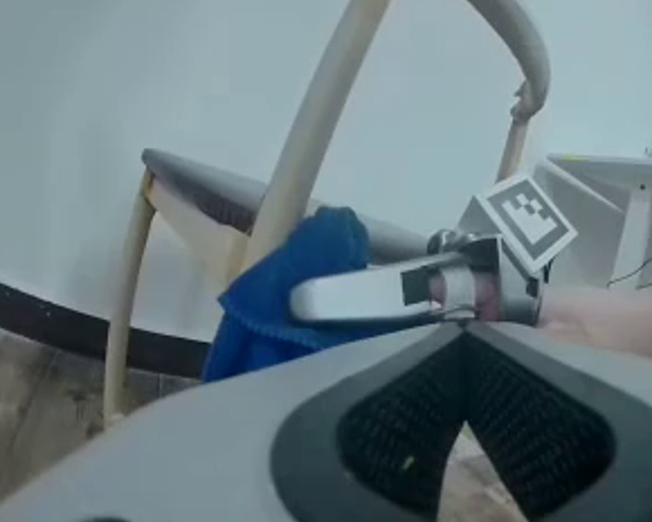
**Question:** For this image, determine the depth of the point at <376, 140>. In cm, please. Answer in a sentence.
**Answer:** From where the picture was taken, the point at <376, 140> is about 71.6 cm away.

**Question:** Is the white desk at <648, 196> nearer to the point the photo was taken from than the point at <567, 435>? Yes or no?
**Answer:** no

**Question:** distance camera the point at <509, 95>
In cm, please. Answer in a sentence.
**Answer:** The point at <509, 95> lies at roughly 77.4 cm from the camera.

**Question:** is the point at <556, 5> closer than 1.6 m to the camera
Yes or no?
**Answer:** yes

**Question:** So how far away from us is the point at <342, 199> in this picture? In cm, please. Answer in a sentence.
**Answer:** The depth of the point at <342, 199> is 73.5 cm.

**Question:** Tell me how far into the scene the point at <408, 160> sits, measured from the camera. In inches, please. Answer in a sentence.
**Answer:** The estimated depth of the point at <408, 160> from the camera is 29.5 in.

